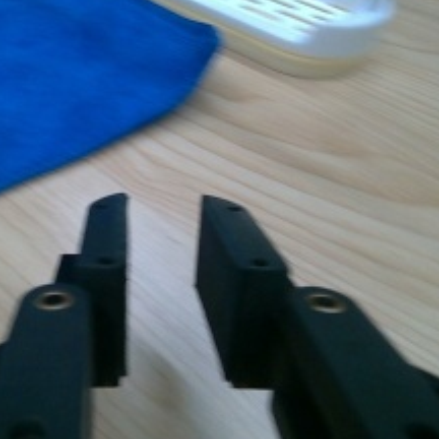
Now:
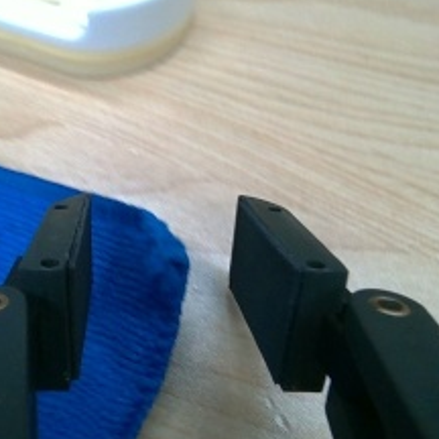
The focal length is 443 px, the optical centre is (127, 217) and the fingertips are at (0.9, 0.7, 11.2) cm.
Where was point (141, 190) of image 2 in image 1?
[332, 152]
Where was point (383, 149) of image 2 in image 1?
out of view
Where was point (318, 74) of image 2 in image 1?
out of view
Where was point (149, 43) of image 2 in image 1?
[345, 59]
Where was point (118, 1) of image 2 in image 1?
[340, 22]
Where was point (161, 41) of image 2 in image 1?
[352, 60]
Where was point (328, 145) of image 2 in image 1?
out of view
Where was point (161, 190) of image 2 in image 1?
[348, 155]
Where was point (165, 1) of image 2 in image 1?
[367, 30]
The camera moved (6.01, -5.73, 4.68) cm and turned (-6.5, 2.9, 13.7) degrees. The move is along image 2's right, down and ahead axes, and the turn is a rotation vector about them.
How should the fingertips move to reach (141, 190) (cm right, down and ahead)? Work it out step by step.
Match in image 1: (332, 152)
Lens distortion: small
Corrected for the turn = (332, 152) rotated by (6.5, -2.9, -13.7) degrees = (284, 57)
Disparity in x = 284 - 141 = 143 px
Pixels from centre = 284 - 127 = 157 px
Depth = (focal length × move right - pixels from centre × move ahead) / disparity = (443 × 6.01 - 157 × 4.68) / 143 = (2662.43 - 734.76) / 143 = 1927.67 / 143 = 13.5 cm
Right of the camera = (x - centre x) × depth / focal length = (141 - 127) × 13.5 / 443 = 0.4 cm
Down from the camera = (y - centre y) × depth / focal length = (190 - 217) × 13.5 / 443 = -0.8 cm
Offset = (right, down, depth) - fingertips = (0.4, -0.8, 13.5) - (0.9, 0.7, 11.2) = (-0.5, -1.5, 2.3) cm
Between the fingers? no
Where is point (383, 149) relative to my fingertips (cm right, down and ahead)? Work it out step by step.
Match in image 1: out of view, so can't triangulate
Estimated depth ≈ 13.4 cm
Right of the camera = (x - centre x) × depth / focal length = (383 - 127) × 13.4 / 443 = 7.7 cm
Down from the camera = (y - centre y) × depth / focal length = (149 - 217) × 13.4 / 443 = -2.1 cm
Offset = (right, down, depth) - fingertips = (7.7, -2.1, 13.4) - (0.9, 0.7, 11.2) = (6.8, -2.8, 2.2) cm
Between the fingers? no
